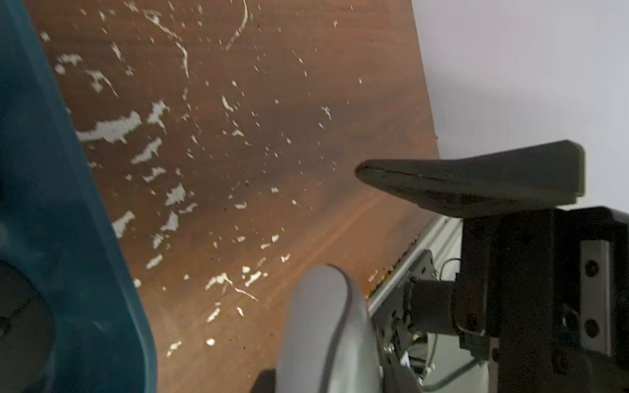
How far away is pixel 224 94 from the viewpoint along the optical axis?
0.28m

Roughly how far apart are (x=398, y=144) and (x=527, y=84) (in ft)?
0.91

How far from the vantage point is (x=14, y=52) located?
0.14 meters

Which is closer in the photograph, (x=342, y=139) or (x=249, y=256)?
(x=249, y=256)

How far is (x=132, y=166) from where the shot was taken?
0.23m

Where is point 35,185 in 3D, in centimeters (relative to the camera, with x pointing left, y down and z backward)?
(11.2, -0.5, -15.7)

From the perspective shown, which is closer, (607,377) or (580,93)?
(607,377)

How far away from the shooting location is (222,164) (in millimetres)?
281

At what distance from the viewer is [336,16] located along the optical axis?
42.6 cm

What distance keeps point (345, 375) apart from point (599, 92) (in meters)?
0.71

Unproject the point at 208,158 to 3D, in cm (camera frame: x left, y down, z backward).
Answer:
(7.4, -2.5, -27.0)

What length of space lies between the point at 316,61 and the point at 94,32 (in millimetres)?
220

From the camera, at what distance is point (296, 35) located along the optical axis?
0.36m

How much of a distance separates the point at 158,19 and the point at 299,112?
0.15 m

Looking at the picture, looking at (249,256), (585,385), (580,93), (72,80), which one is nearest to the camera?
(585,385)

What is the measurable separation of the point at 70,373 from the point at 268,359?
15.3 cm

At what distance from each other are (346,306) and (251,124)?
0.807 feet

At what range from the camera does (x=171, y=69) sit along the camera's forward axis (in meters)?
0.25

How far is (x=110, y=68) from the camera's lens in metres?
0.22

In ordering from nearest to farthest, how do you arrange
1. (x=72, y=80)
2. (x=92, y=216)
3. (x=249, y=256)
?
(x=92, y=216) → (x=72, y=80) → (x=249, y=256)

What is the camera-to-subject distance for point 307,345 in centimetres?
7.4

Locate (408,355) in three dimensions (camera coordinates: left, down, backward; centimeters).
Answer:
(-11.5, 18.0, -48.1)
